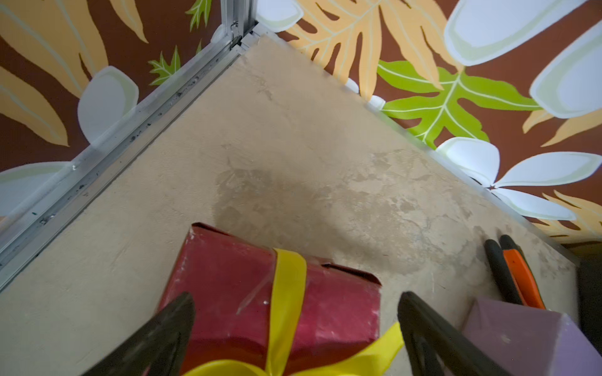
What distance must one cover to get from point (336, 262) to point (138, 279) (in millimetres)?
176

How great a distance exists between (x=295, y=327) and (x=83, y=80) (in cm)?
25.5

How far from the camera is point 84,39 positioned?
0.553ft

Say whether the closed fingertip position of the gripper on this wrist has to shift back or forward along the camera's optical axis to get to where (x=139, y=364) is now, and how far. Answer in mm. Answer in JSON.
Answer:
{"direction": "back", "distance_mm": 32}

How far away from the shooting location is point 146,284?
6.69 inches

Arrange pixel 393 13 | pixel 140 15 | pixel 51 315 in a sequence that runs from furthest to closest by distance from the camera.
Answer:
pixel 393 13 > pixel 140 15 > pixel 51 315

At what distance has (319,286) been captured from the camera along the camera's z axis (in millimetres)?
132

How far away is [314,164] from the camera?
0.820ft

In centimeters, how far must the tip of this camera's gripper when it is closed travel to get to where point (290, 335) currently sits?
3.4

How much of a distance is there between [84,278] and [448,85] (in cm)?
41.5

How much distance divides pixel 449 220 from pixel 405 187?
0.244 ft

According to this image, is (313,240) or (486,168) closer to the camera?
(313,240)

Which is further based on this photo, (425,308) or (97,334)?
(97,334)

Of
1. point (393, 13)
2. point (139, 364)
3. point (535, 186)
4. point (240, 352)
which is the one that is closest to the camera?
point (139, 364)

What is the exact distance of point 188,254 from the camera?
0.12m

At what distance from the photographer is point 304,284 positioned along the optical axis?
0.13 m

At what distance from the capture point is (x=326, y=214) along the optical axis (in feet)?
0.77

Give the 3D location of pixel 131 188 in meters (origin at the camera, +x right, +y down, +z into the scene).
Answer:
(-0.149, 0.002, 0.187)

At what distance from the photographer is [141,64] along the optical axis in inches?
8.92

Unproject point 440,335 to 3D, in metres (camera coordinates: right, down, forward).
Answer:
(0.047, 0.046, 0.070)

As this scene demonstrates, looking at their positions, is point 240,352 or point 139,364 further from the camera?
point 240,352

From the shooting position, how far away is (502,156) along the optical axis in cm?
30.4

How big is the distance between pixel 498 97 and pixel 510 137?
6.2 centimetres

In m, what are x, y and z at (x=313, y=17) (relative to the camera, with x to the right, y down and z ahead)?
(0.018, -0.213, 0.283)

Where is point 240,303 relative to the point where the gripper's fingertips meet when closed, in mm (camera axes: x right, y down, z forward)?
(-33, 10, 21)

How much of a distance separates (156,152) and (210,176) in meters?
0.05

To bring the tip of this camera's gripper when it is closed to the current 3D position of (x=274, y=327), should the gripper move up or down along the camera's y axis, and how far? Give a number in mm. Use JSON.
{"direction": "down", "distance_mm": 22}
